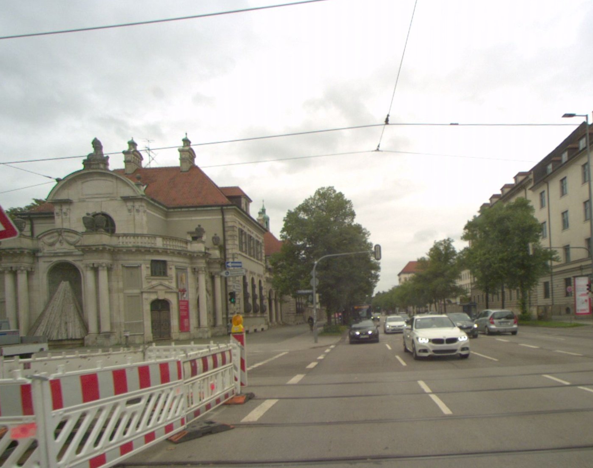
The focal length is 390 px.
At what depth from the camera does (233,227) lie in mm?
39059

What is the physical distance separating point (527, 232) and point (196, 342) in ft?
102

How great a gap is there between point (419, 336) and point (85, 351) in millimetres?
23214

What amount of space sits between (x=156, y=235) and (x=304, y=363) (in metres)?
21.5

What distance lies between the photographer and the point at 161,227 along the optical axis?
128 feet

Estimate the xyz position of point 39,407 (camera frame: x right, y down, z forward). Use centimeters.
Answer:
(-205, 142, 331)

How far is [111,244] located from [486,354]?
27.4 meters

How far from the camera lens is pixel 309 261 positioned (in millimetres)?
35900

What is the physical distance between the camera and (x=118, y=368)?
7.55m

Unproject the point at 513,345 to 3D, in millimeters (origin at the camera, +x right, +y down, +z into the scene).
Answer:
(10384, 5123, 16498)

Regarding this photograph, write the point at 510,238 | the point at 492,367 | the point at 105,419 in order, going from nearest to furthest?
the point at 105,419 → the point at 492,367 → the point at 510,238

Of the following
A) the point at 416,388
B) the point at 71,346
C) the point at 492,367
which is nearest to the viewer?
the point at 416,388

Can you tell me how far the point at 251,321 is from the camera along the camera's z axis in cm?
4062

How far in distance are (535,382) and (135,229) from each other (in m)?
34.8

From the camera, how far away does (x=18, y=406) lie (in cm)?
316

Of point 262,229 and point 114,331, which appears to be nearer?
point 114,331

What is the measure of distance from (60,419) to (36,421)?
0.25 meters

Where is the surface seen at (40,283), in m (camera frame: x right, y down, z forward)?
(-18.35, 3.94, 31.79)

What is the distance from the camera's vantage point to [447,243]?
72.9m

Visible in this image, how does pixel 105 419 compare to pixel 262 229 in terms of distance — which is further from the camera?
pixel 262 229

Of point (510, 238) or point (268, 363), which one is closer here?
point (268, 363)

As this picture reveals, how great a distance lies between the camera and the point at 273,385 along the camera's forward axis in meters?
9.41

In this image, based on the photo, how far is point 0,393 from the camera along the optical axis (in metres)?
6.07
